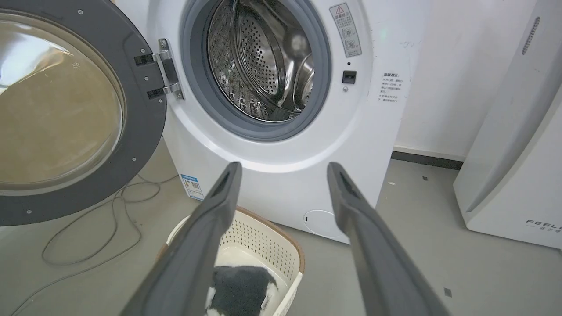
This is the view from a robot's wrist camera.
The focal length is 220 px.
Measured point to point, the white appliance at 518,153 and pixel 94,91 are 93.8cm apart.
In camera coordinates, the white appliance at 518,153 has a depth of 48.5cm.
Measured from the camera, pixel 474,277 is 53.4cm away.
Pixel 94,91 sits 40.7cm from the camera.
